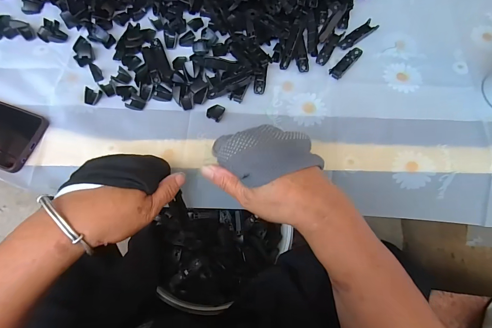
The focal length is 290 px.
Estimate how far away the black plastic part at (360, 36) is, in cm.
41.4
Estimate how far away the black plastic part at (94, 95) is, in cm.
38.4
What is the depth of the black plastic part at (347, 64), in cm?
39.9
